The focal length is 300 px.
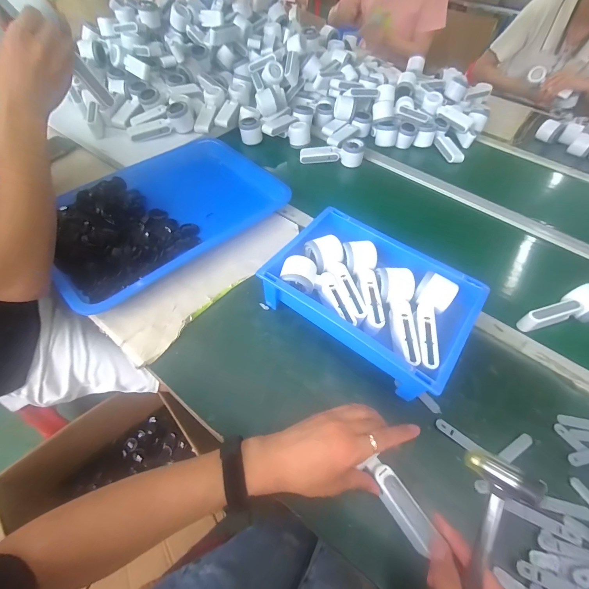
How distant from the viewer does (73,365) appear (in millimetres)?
640

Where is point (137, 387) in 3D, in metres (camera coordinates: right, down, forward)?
(-0.372, 0.220, 0.707)

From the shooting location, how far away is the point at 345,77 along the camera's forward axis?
2.963 feet

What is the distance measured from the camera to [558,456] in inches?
16.23

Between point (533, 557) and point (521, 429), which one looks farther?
point (521, 429)

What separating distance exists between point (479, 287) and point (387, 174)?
0.433m

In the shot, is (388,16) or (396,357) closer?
(396,357)

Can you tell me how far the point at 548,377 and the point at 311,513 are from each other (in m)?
0.423

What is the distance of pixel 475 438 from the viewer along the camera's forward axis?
42.0cm

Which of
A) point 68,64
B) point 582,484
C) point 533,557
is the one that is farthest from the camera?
point 68,64

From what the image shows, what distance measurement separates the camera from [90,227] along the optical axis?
1.947 feet

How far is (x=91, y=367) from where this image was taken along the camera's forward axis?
2.160 ft

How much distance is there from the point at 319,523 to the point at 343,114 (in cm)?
95.6

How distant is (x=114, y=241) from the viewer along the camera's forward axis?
57.7 cm

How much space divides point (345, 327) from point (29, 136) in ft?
1.706

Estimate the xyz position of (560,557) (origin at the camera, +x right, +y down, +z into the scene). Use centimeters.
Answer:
(30.7, 30.4, 34.5)

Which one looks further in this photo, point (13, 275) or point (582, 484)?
point (13, 275)

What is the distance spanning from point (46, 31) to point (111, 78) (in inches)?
20.95

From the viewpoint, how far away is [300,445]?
0.318 meters

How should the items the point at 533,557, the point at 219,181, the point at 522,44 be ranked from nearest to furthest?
the point at 533,557 < the point at 219,181 < the point at 522,44

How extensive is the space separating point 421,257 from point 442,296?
0.258 feet

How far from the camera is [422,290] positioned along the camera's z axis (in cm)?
46.7

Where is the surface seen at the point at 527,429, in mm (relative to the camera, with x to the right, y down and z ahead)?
(339, 196, 435)
